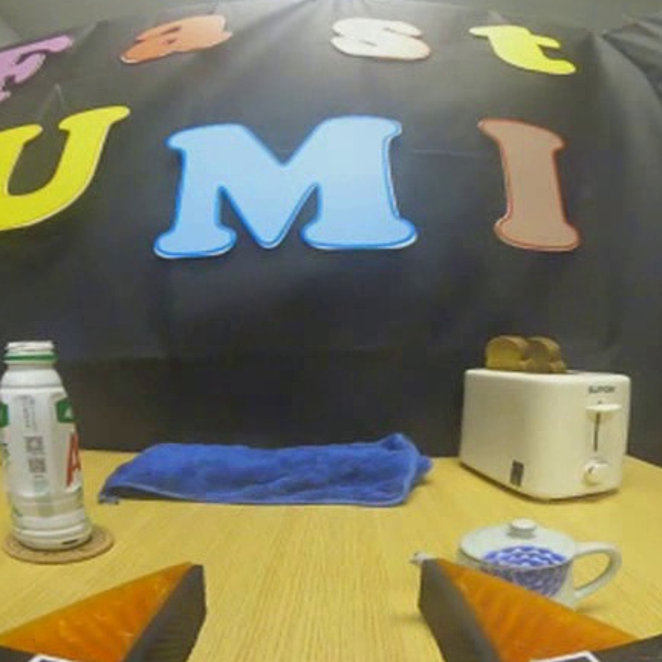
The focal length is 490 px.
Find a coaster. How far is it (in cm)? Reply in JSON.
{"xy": [100, 545], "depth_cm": 36.6}
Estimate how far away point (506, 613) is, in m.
0.10
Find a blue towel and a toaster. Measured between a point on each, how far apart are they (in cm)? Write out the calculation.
Blue towel: at (194, 471), depth ≈ 52.9 cm
Toaster: at (541, 445), depth ≈ 45.4 cm
Difference across the image ≈ 36.7 cm
Depth difference = 52.9 − 45.4 = 7.5 cm
Total distance = √(difference across the image² + depth difference²) = √(36.7² + 7.5²) = 37.5 cm
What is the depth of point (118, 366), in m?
0.70
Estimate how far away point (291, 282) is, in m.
0.67
